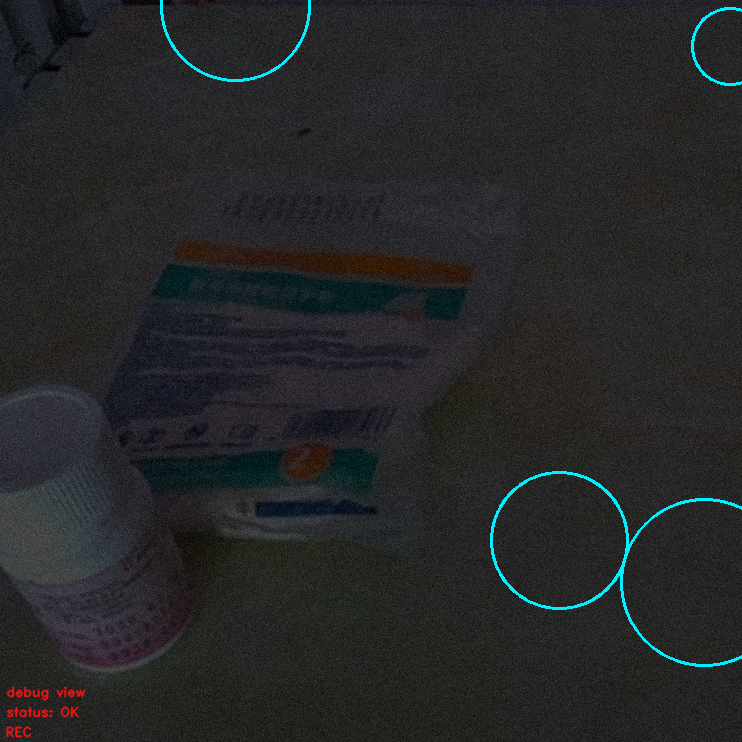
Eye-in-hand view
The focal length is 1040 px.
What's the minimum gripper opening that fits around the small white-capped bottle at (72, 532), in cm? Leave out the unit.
2.7

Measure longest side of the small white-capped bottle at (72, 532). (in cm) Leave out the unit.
5.6

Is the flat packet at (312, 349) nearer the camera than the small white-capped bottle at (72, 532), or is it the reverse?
small white-capped bottle

